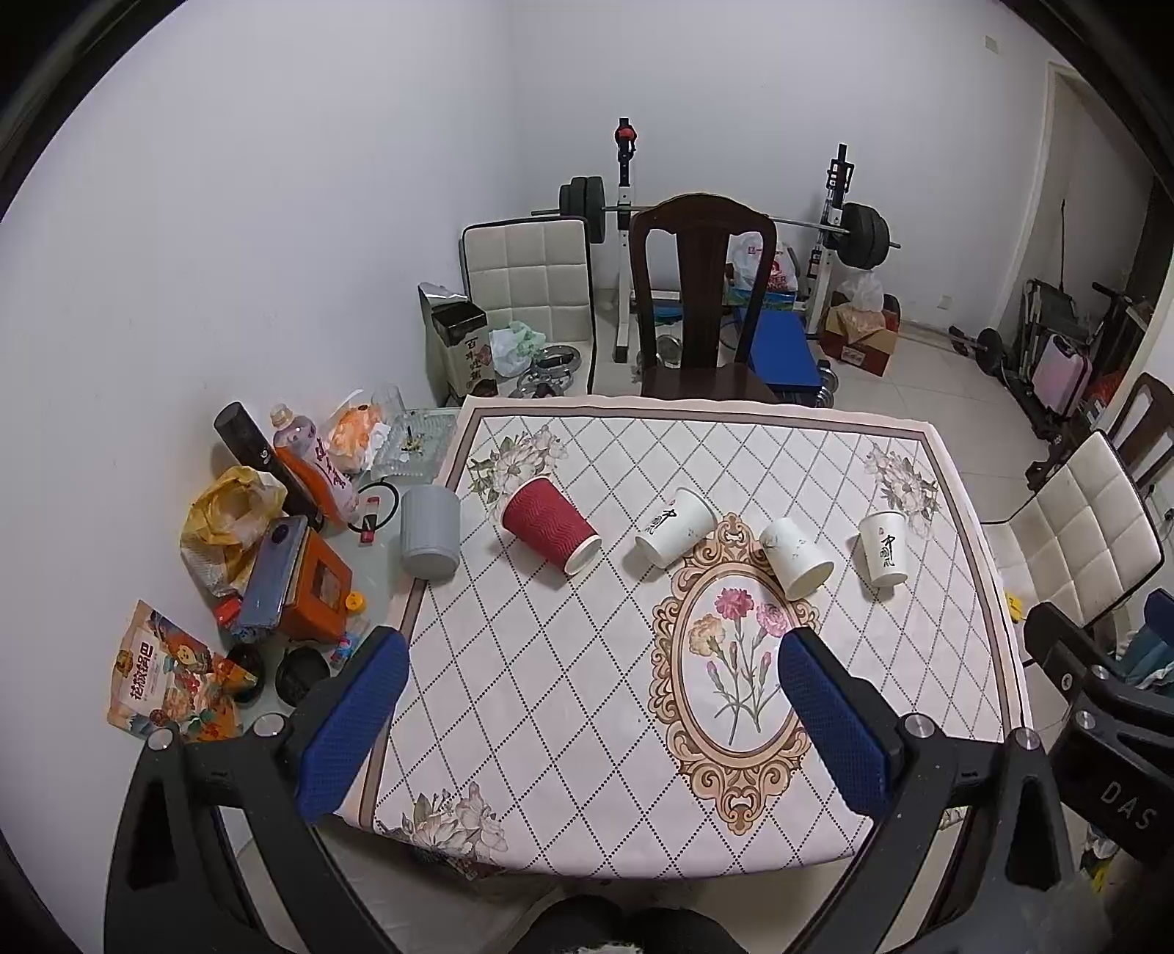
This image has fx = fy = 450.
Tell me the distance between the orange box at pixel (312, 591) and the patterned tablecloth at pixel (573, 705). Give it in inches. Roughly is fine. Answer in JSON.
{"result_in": 14}
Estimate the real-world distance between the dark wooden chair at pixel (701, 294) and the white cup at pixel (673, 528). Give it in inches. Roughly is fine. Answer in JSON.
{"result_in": 36}
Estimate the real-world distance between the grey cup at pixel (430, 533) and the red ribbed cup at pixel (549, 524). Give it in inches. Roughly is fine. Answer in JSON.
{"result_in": 6}
